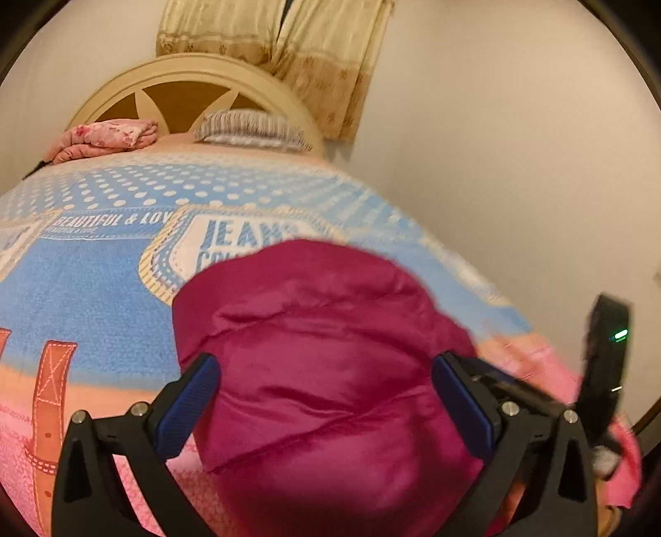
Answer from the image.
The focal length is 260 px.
The estimated depth of the spot at (221, 114) from the camera is 108.3 cm.
Depth comparison of the spot at (270, 174) and the spot at (116, 181): the farther is the spot at (270, 174).
The distance from the camera to the spot at (457, 198) comes out to 127.2 cm.
The distance separating the spot at (504, 260) and the spot at (221, 114) is roughly 162.5 cm.
Seen from the camera, of the spot at (196, 133) and the spot at (155, 298) the further one is the spot at (196, 133).
